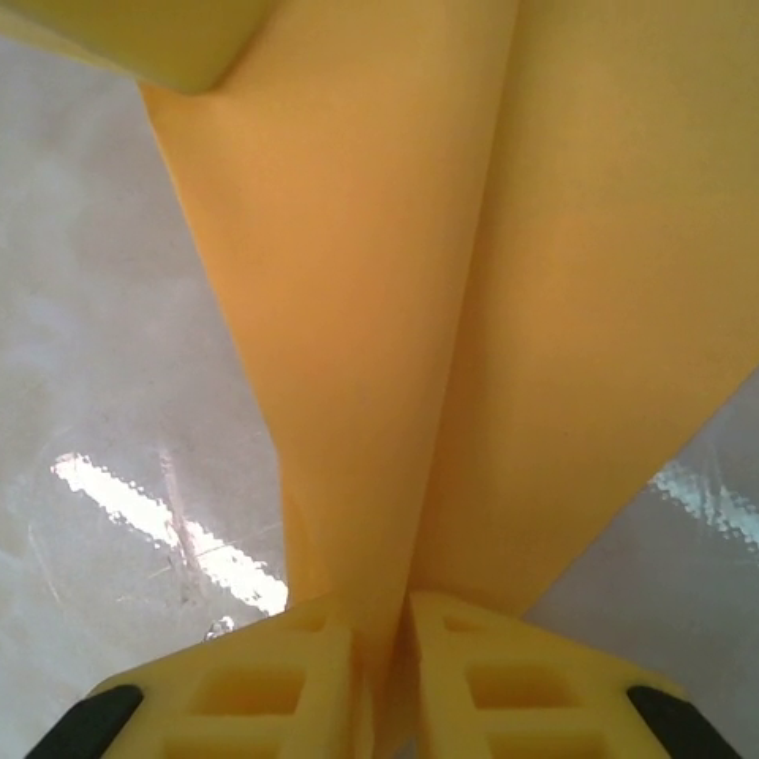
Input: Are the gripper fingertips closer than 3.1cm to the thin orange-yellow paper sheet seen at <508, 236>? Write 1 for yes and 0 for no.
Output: 0
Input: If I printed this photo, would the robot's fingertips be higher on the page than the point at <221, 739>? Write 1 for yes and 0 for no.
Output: 1
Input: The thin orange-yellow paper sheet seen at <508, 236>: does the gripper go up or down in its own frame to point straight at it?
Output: up
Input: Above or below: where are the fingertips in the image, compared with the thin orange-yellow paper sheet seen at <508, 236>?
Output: below
